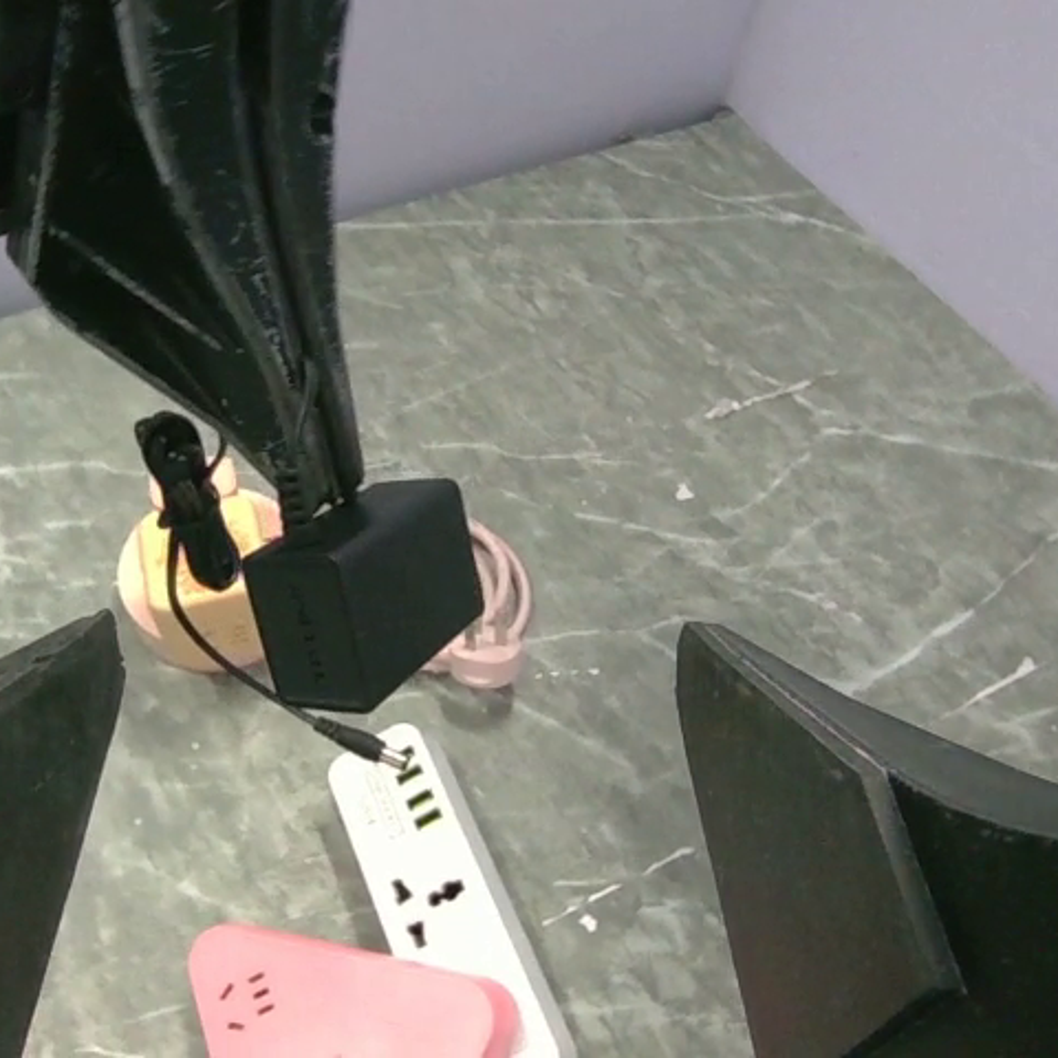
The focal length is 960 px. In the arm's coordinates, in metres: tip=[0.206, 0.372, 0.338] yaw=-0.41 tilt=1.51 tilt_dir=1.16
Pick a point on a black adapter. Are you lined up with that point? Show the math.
Black adapter: at (364, 578)
Where the gripper would land if it went straight down: (410, 992)
Error right in the picture: about -0.008 m
Error up in the picture: about 0.030 m
Picture right, in the arm's axes = (cos(yaw), sin(yaw)) = (cos(-0.41), sin(-0.41)) = (0.917, -0.399)
Picture up, in the arm's axes = (-sin(yaw), cos(yaw)) = (0.399, 0.917)
Move = error right * picture right + error up * picture up = -0.008 * (0.917, -0.399) + 0.030 * (0.399, 0.917) = (0.005, 0.031) m
Target = tip + move = (0.206, 0.372) + (0.005, 0.031) = (0.211, 0.403) m
Distance to move = sqrt(0.005^2 + 0.031^2) = 0.031 m
Lined up (within 0.02 m)? 0.031 >= 0.02, so no
